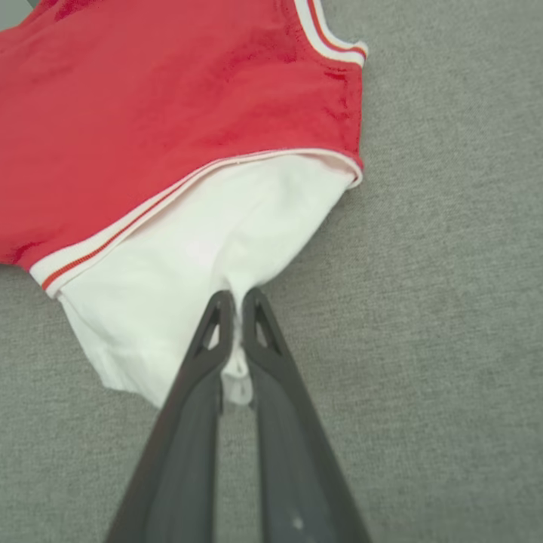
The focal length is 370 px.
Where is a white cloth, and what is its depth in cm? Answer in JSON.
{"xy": [181, 268], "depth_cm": 14.8}
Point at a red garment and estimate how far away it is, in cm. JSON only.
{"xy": [13, 149], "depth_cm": 21.4}
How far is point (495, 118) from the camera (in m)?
0.173
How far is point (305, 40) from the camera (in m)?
0.197
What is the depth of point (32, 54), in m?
0.244
